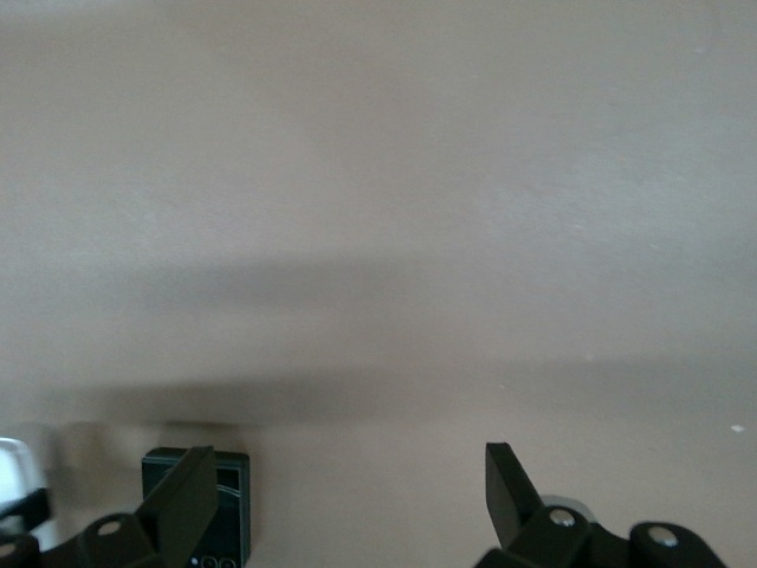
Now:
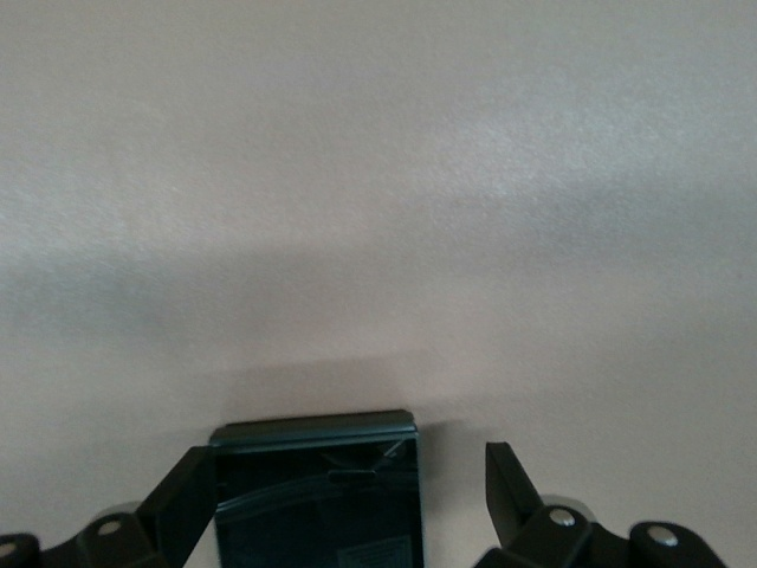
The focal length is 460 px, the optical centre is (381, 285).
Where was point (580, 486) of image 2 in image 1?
[335, 506]
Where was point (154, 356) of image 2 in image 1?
[127, 404]
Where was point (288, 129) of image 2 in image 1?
[196, 304]
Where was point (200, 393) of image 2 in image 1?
[147, 425]
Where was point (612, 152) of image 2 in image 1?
[355, 331]
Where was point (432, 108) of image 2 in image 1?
[264, 301]
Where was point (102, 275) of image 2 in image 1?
[108, 362]
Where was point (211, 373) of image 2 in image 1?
[152, 416]
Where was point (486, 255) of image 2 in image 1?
[288, 376]
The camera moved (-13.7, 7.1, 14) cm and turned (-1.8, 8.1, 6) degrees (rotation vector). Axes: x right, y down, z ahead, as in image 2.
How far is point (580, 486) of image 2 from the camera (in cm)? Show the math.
Match in image 1: (335, 506)
Lens distortion: small
Corrected for the turn = (335, 506) rotated by (1.8, -8.1, -6) degrees = (292, 500)
Disparity in x = 292 - 580 = -288 px
Pixels from centre = 292 - 381 = -89 px
Depth = (focal length * move right - pixels from centre * move ahead) / disparity = (460 * (-13.7) - (-89) * 14) / (-288) = (-6302 - (-1246)) / (-288) = -5056 / (-288) = 17.6 cm
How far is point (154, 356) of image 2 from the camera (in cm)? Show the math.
Match in image 1: (127, 404)
Lens distortion: small
Corrected for the turn = (127, 404) rotated by (1.8, -8.1, -6) degrees = (52, 431)
Disparity in x = 52 - 154 = -102 px
Pixels from centre = 52 - 381 = -329 px
Depth = (focal length * move right - pixels from centre * move ahead) / disparity = (460 * (-13.7) - (-329) * 14) / (-102) = (-6302 - (-4606)) / (-102) = -1696 / (-102) = 16.6 cm
